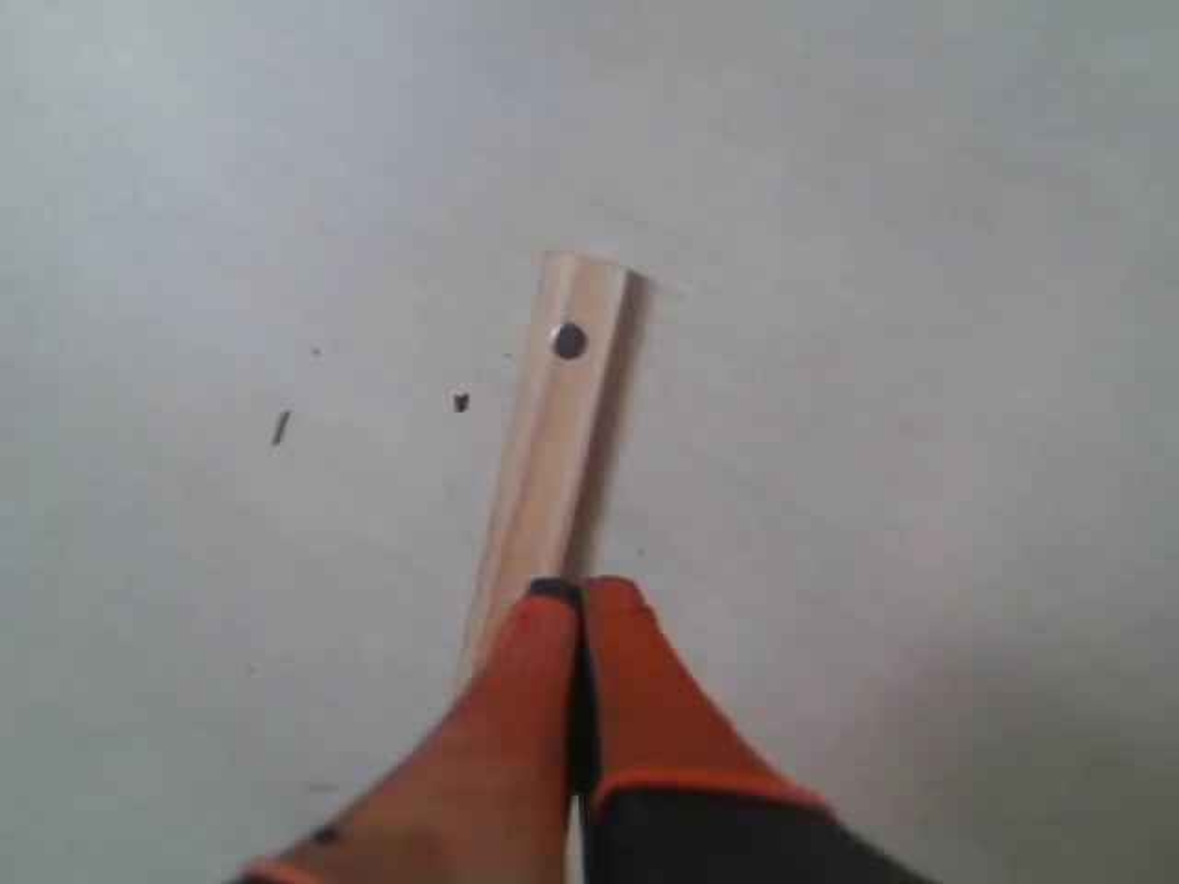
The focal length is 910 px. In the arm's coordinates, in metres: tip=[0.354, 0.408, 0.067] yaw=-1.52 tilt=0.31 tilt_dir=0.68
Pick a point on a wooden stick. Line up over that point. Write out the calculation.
Wooden stick: at (583, 290)
Where the gripper would land: (639, 528)
Error right in the image ≈ -0.013 m
Error up in the image ≈ 0.048 m
Image right, in the arm's axes = (cos(yaw), sin(yaw)) = (cos(-1.52), sin(-1.52)) = (0.051, -0.999)
Image up, in the arm's axes = (-sin(yaw), cos(yaw)) = (0.999, 0.051)
Move = error right * image right + error up * image up = -0.013 * (0.051, -0.999) + 0.048 * (0.999, 0.051) = (0.047, 0.015) m
New position = tip + move = (0.354, 0.408) + (0.047, 0.015) = (0.401, 0.423) m
Distance to move = sqrt(0.047^2 + 0.015^2) = 0.049 m
Lined up already (within 0.02 m)? 0.049 >= 0.02, so no
